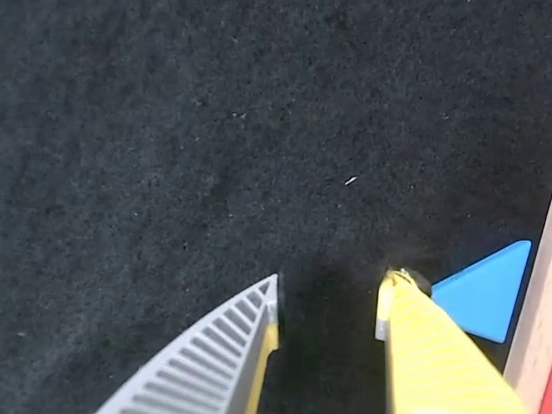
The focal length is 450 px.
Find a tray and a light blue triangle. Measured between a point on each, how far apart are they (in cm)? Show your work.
Tray: at (547, 277), depth ≈ 14.5 cm
Light blue triangle: at (483, 285), depth ≈ 14.3 cm
Gap across the image ≈ 2.1 cm
Depth gap = 14.5 − 14.3 = 0.2 cm
Straight-line distance = √(gap across the image² + depth gap²) = √(2.1² + 0.2²) = 2.1 cm
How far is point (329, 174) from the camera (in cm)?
14.6
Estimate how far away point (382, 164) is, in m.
0.148
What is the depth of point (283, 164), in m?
0.145
